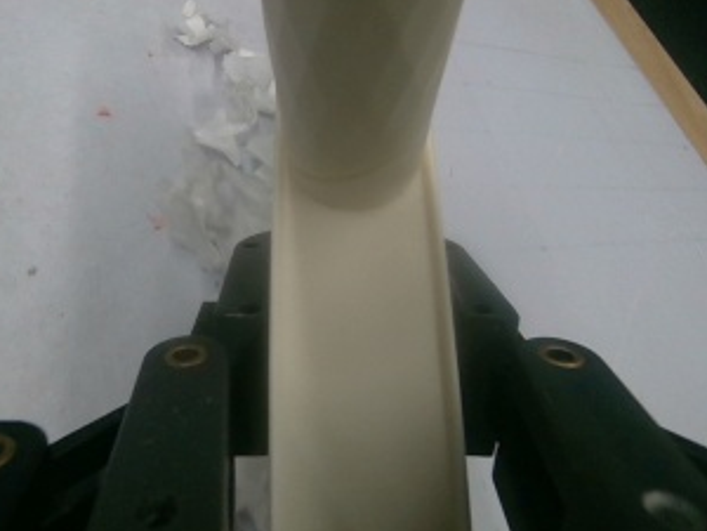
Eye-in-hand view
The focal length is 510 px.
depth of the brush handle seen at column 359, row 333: 3.1 inches
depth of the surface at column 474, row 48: 10.5 inches
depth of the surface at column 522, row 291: 7.7 inches
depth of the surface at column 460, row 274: 3.7 inches
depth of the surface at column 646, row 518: 2.0 inches
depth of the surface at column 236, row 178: 6.6 inches
